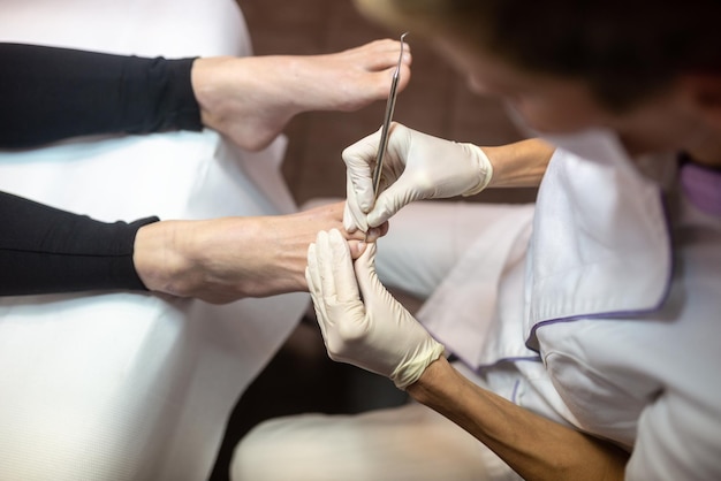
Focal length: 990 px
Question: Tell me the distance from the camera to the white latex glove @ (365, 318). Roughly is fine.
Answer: 85 cm

